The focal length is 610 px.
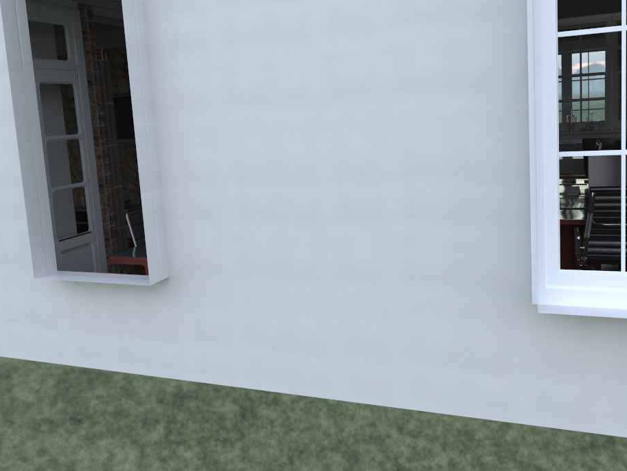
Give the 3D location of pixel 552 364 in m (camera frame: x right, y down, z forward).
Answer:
(1.21, 0.65, 3.16)

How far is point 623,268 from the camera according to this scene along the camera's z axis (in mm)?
2852

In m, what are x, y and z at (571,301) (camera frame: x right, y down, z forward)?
(1.22, 0.31, 2.93)

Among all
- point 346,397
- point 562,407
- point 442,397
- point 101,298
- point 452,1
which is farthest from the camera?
point 101,298

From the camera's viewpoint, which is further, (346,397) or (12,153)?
(12,153)

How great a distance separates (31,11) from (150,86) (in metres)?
1.92

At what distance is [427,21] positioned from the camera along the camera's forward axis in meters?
3.02

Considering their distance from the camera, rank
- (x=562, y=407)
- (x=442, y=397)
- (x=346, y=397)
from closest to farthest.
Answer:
(x=562, y=407) → (x=442, y=397) → (x=346, y=397)

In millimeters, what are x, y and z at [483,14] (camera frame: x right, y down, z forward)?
(831, -1082, 2920)

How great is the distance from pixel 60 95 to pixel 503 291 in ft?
14.5

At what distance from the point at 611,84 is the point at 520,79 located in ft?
19.3

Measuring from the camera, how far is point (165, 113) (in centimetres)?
370

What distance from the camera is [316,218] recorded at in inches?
137

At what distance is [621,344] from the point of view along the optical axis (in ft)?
9.90

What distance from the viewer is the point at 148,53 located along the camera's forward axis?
3661mm

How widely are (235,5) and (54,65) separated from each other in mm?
2423

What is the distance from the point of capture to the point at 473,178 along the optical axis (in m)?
3.11

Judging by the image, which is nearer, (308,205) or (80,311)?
(308,205)

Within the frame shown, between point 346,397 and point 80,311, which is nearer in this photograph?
point 346,397

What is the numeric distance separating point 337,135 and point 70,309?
2.36 m

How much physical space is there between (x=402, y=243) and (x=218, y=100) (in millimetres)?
1363

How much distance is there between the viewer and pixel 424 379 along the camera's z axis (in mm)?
3437

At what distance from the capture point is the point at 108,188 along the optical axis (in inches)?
226
